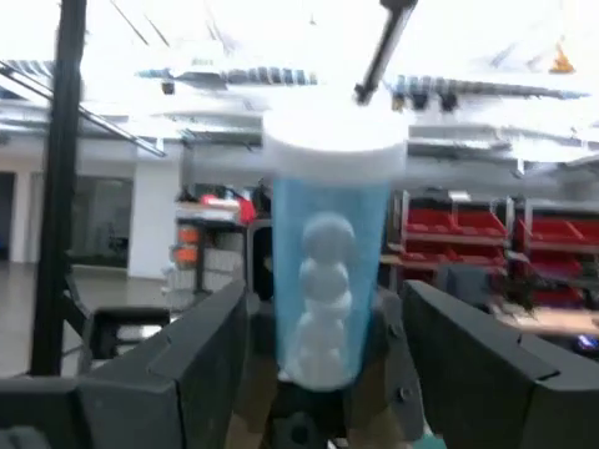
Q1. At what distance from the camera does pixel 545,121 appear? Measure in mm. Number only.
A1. 4447

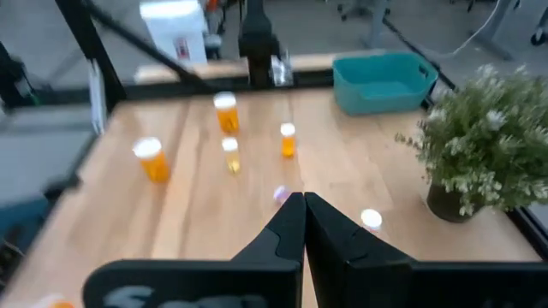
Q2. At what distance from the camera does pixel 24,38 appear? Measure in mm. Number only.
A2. 2966

